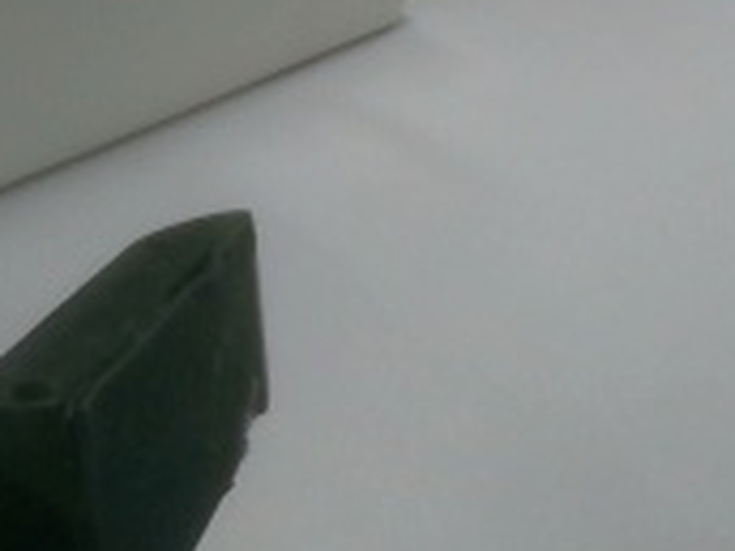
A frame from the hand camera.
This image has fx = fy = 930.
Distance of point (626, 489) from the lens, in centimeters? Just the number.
22.5
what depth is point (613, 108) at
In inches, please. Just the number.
14.3
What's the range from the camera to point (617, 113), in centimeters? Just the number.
35.7
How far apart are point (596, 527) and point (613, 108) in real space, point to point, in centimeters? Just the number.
19.6
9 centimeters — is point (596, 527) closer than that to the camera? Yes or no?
no
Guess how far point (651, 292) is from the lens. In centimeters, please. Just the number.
27.5
